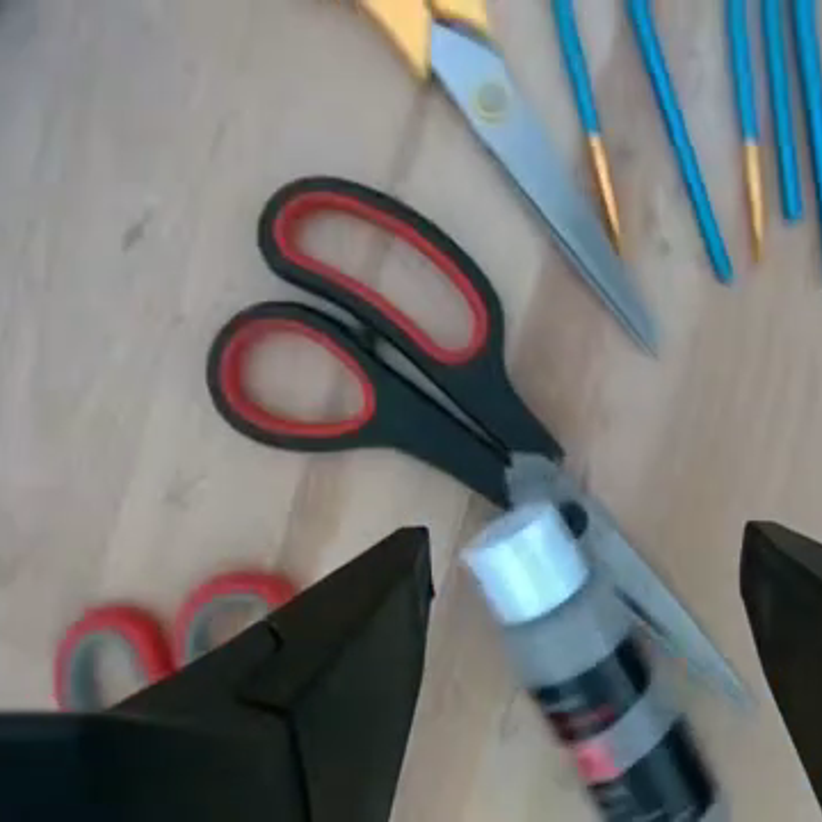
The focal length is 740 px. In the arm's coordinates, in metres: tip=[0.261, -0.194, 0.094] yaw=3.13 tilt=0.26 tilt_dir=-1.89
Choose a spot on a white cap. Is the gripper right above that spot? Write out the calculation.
White cap: pixel (526, 562)
Spot straight below the gripper: (521, 452)
Gap right in the picture ≈ -0.001 m
Gap up in the picture ≈ -0.024 m
Picture right, in the arm's axes = (cos(yaw), sin(yaw)) = (cos(3.13), sin(3.13)) = (-1.000, 0.012)
Picture up, in the arm's axes = (-sin(yaw), cos(yaw)) = (-0.012, -1.000)
Move = gap right * picture right + gap up * picture up = -0.001 * (-1.000, 0.012) + (-0.024) * (-0.012, -1.000) = (0.001, 0.024) m
Target = tip + move = (0.261, -0.194) + (0.001, 0.024) = (0.262, -0.170) m
Distance to move = sqrt(0.001^2 + 0.024^2) = 0.024 m
Lined up (within 0.02 m)? 0.024 >= 0.02, so no
